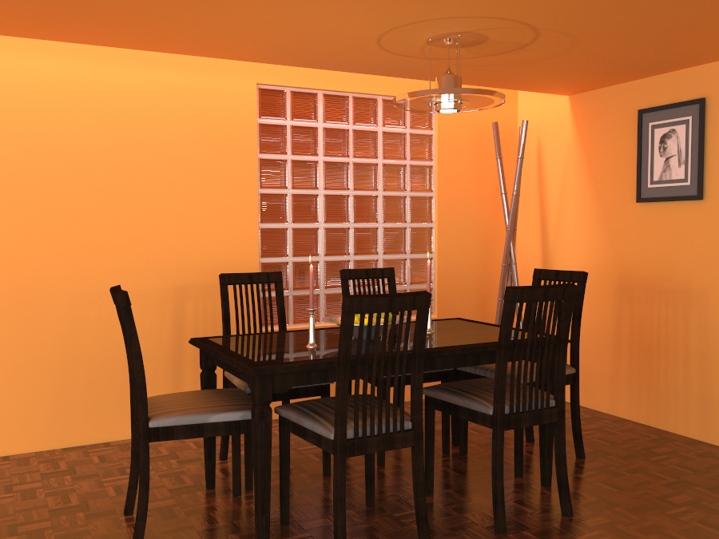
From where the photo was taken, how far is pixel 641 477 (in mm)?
2811

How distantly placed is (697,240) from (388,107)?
171cm

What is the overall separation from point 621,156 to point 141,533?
2855mm

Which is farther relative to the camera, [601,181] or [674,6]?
[601,181]

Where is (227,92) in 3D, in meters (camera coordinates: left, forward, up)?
(0.65, 3.47, 0.87)

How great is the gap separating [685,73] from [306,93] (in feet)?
5.98

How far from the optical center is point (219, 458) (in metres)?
3.03

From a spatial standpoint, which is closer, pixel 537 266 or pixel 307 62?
pixel 307 62

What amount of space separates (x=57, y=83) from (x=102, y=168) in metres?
0.41

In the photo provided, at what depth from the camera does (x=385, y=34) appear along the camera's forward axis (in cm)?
267

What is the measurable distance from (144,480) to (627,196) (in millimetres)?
2687

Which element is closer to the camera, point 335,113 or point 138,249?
point 138,249

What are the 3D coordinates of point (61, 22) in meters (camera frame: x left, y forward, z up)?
(1.05, 2.47, 0.87)

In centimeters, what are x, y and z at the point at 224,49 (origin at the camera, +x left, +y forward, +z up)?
(54, 286, 89)

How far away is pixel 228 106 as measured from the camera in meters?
3.47

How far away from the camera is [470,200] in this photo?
4.19 m

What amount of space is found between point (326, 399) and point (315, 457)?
0.80m

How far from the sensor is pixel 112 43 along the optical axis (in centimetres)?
275

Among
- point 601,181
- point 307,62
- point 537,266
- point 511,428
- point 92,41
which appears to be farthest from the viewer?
point 537,266

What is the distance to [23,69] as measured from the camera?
120 inches

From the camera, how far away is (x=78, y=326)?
3194mm

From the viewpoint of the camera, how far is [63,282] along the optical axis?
10.4 ft

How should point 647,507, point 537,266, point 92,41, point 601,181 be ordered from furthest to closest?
1. point 537,266
2. point 601,181
3. point 92,41
4. point 647,507
